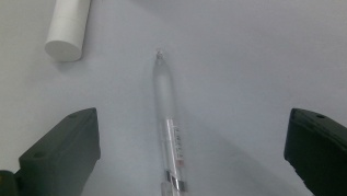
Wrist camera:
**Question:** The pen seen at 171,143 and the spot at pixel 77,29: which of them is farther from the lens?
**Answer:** spot at pixel 77,29

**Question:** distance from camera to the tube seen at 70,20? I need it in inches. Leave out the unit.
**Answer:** 6.6

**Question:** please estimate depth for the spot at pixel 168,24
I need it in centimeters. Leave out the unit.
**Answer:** 18.5

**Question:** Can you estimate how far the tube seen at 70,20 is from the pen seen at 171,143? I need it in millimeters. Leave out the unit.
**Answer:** 111

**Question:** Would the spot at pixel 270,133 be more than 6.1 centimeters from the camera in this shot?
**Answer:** Yes

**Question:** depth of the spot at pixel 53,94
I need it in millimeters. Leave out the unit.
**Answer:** 168

